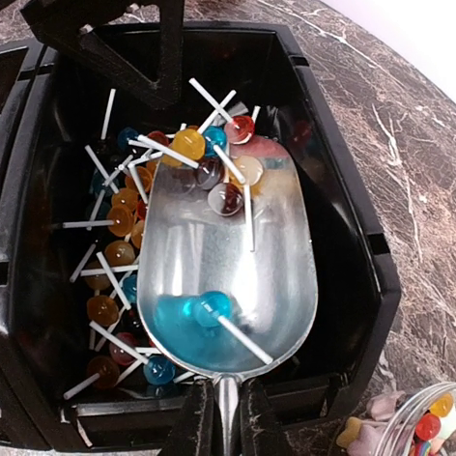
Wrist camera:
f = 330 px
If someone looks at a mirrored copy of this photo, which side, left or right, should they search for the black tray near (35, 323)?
Right.

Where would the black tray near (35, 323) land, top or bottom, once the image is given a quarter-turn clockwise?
Top.

